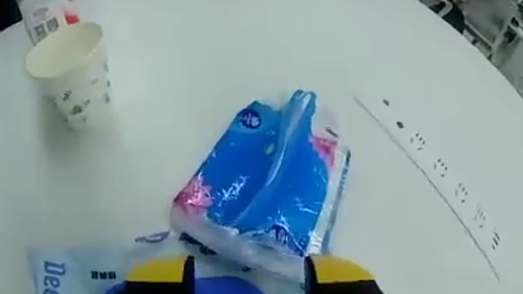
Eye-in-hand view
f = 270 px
If this photo were rotated 90 degrees counterclockwise, would the blue wipes pack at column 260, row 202 be above or below the cup?
above

Is the right half of the image free of the cup?
yes

Trimming the picture strip by strip from its top, does the blue wipes pack survive longer than the cup?
yes

Trimming the picture strip by strip from its top, does the blue wipes pack survive longer than the cup?
yes

